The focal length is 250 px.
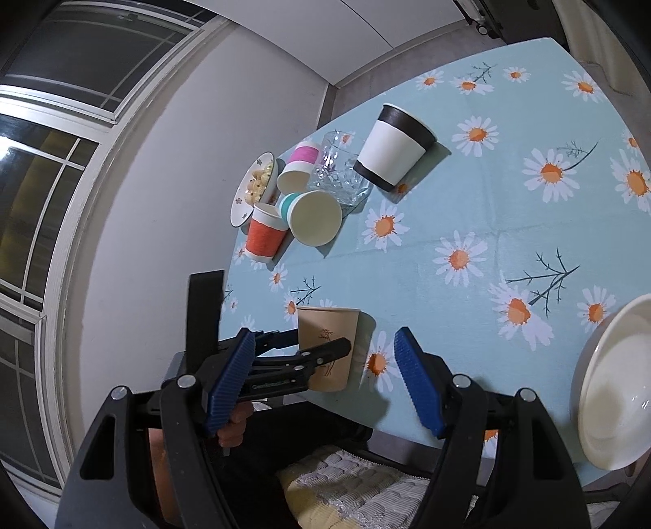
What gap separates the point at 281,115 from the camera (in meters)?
1.089

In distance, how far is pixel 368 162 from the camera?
0.258 metres

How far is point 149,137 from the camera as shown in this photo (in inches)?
26.21

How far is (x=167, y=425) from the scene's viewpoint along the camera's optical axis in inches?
2.01

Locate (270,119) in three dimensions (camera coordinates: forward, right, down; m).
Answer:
(1.041, -0.253, -0.738)

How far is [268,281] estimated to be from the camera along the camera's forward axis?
1.498ft

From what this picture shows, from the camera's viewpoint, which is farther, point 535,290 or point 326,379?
point 326,379

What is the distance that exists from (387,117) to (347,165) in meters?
0.087

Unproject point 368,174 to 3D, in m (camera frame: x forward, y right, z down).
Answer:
(0.261, 0.052, -0.107)

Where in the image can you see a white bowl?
(610, 390)

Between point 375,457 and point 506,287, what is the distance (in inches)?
23.63

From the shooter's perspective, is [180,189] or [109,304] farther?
[180,189]

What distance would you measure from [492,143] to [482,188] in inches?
2.36

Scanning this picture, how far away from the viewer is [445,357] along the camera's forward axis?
19.5cm

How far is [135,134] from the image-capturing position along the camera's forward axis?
2.050 feet

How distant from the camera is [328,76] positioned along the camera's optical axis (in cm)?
125.8

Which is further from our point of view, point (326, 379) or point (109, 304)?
point (109, 304)

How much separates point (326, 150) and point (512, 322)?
0.938ft
